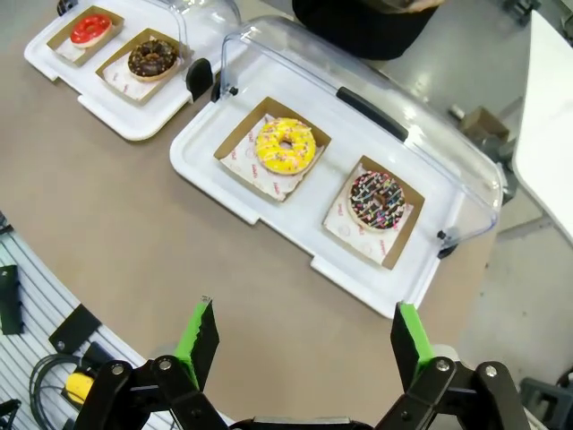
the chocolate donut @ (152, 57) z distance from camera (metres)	0.50
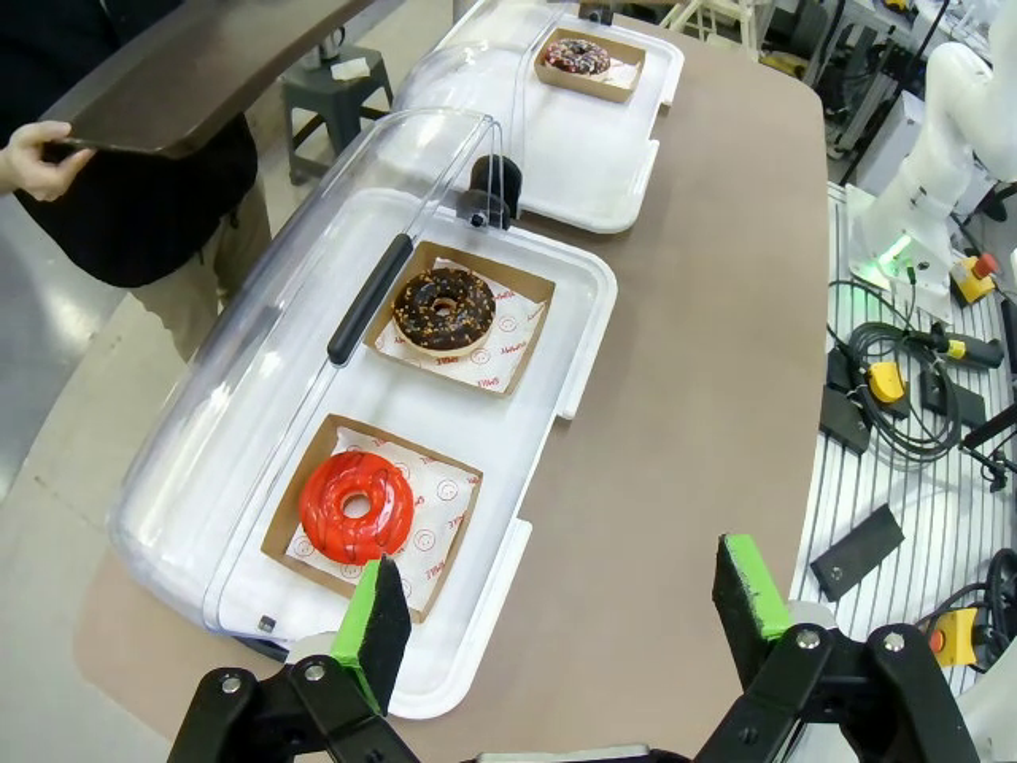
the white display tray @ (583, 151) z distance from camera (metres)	0.69
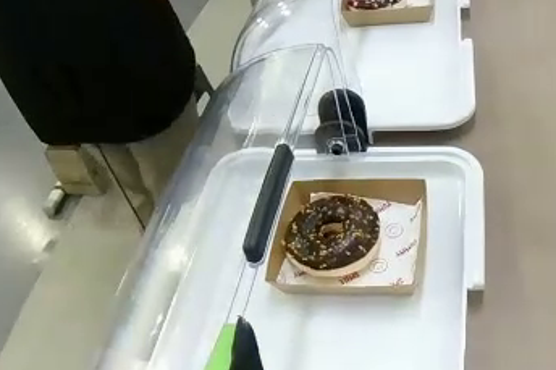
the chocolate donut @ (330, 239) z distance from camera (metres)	0.57
